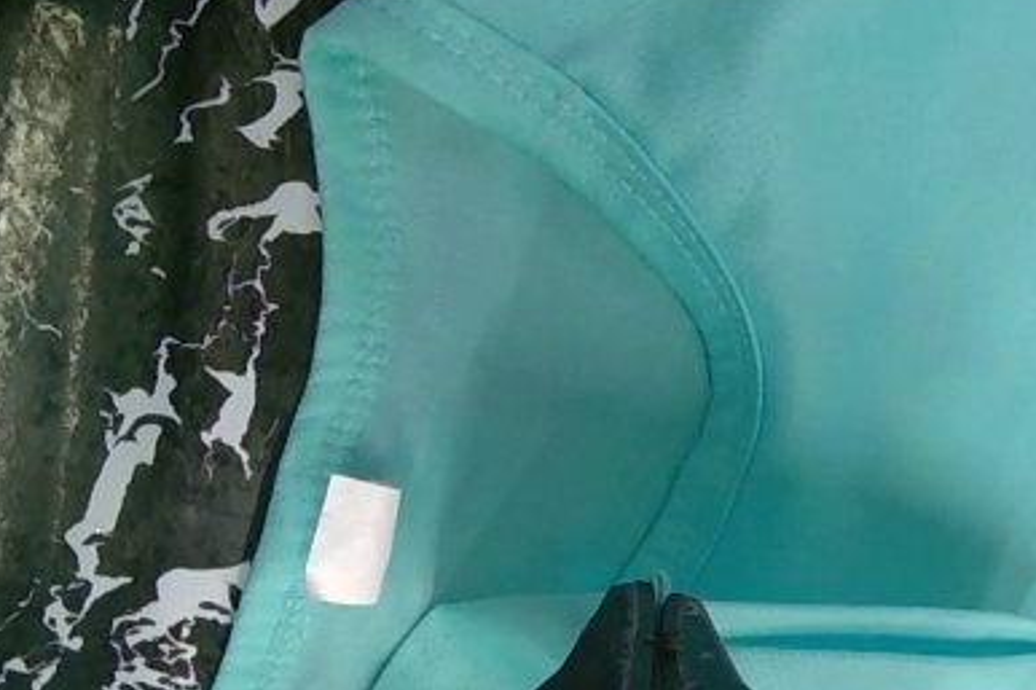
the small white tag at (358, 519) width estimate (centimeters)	1.5
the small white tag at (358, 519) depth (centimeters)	20.8
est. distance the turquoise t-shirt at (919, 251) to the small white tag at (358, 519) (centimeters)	13.2
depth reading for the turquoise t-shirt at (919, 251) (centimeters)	22.9
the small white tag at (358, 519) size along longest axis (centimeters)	2.6
